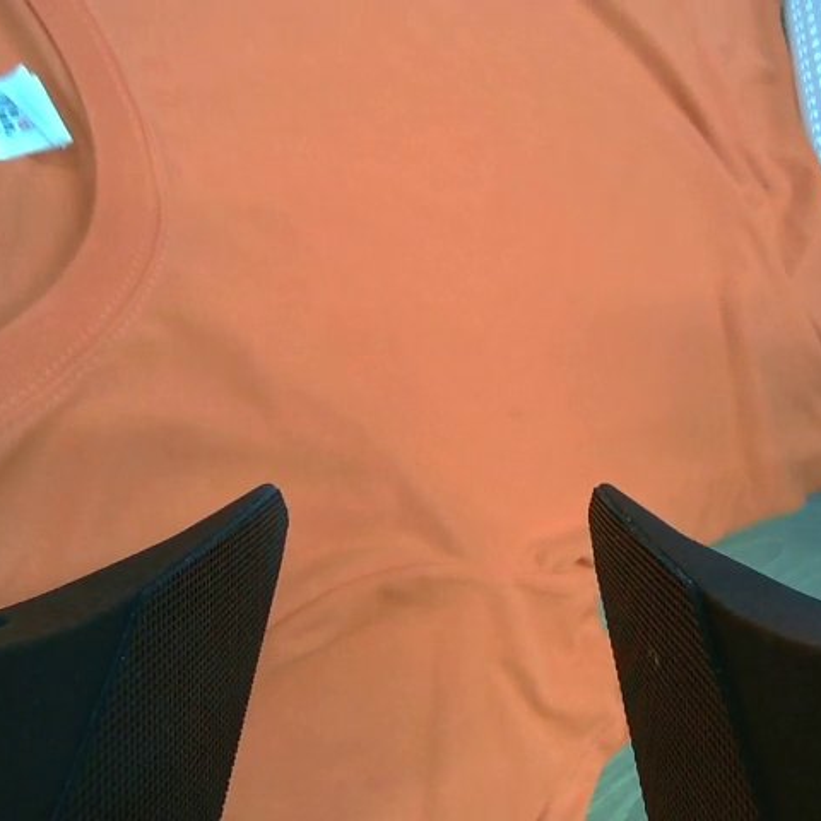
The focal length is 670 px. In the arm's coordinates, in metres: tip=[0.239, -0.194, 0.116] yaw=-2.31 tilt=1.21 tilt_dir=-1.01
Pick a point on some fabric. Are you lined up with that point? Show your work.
Fabric: at (440, 265)
Spot straight below the gripper: (269, 526)
Error right in the picture ≈ 0.070 m
Error up in the picture ≈ 0.119 m
Picture right, in the arm's axes = (cos(yaw), sin(yaw)) = (cos(-2.31), sin(-2.31)) = (-0.674, -0.739)
Picture up, in the arm's axes = (-sin(yaw), cos(yaw)) = (0.739, -0.674)
Move = error right · picture right + error up · picture up = 0.070 · (-0.674, -0.739) + 0.119 · (0.739, -0.674) = (0.041, -0.132) m
Target = tip + move = (0.239, -0.194) + (0.041, -0.132) = (0.280, -0.326) m
Distance to move = √(0.041² + (-0.132)²) = 0.138 m
Lined up (within 0.02 m)? 0.138 ≥ 0.02, so no
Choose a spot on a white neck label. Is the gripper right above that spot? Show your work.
White neck label: at (14, 115)
Spot straight below the gripper: (269, 526)
Error right in the picture ≈ -0.093 m
Error up in the picture ≈ 0.125 m
Picture right, in the arm's axes = (cos(yaw), sin(yaw)) = (cos(-2.31), sin(-2.31)) = (-0.674, -0.739)
Picture up, in the arm's axes = (-sin(yaw), cos(yaw)) = (0.739, -0.674)
Move = error right · picture right + error up · picture up = -0.093 · (-0.674, -0.739) + 0.125 · (0.739, -0.674) = (0.155, -0.016) m
Target = tip + move = (0.239, -0.194) + (0.155, -0.016) = (0.394, -0.210) m
Distance to move = √(0.155² + (-0.016)²) = 0.156 m
Lined up (within 0.02 m)? 0.156 ≥ 0.02, so no
